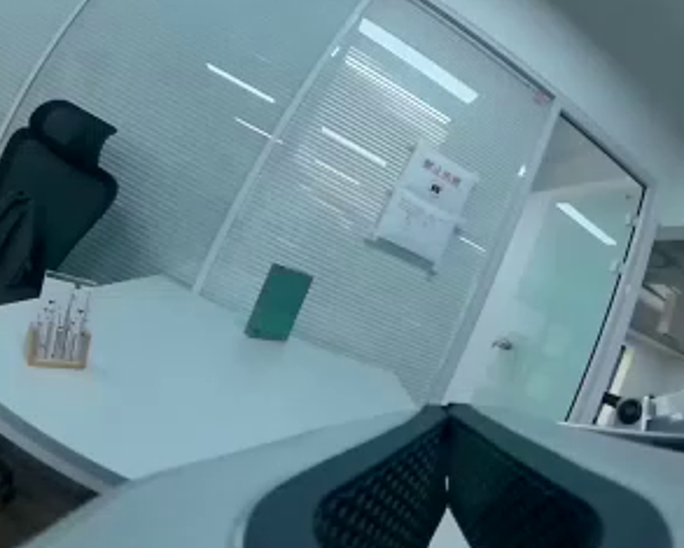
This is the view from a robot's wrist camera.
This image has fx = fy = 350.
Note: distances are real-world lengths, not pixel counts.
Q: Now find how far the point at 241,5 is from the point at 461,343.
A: 1.78 m
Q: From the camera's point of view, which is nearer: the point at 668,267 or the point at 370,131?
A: the point at 370,131
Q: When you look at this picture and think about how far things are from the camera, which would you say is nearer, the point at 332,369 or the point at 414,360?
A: the point at 332,369
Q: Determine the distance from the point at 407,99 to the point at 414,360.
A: 1.15 m
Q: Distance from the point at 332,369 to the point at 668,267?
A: 4.63 m
